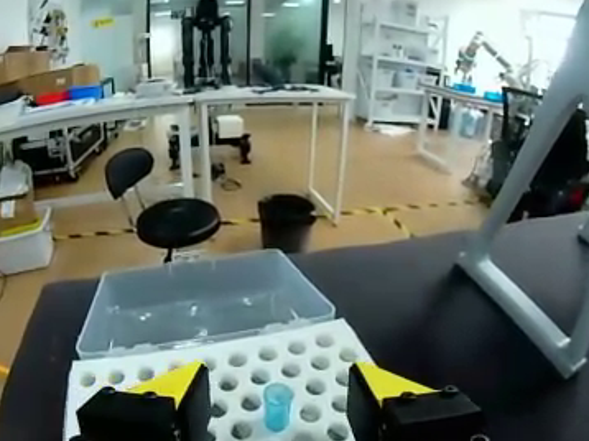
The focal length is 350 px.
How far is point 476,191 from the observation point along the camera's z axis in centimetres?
268.2

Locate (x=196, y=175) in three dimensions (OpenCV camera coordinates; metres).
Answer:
(-0.782, -0.368, 2.721)

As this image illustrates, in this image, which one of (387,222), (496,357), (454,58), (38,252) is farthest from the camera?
(454,58)

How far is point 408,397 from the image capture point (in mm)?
75

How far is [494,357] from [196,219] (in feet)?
3.773

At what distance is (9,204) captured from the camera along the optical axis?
1.272 m

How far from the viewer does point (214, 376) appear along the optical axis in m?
0.128

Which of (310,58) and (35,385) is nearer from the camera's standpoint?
(35,385)

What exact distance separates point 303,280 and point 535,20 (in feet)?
21.334

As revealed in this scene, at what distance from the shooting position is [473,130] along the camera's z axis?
4168 millimetres

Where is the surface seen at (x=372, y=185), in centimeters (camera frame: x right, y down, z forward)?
(59.6, -27.0, 261.4)

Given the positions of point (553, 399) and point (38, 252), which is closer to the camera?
point (553, 399)

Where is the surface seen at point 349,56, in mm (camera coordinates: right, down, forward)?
(807, -2348, 4588)

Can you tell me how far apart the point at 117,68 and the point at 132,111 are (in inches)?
170.05

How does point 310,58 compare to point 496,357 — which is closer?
point 496,357

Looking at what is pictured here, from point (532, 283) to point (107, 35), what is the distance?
5902 millimetres

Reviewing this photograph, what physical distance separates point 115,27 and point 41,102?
411.1cm

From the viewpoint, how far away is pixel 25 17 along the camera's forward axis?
2340 millimetres

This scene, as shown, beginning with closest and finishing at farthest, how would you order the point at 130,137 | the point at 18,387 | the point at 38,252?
the point at 18,387 → the point at 38,252 → the point at 130,137

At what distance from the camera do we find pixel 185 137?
153.2 centimetres

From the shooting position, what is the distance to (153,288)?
22.9 centimetres

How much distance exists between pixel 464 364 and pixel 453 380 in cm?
2.0

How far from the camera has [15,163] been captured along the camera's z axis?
2038 mm
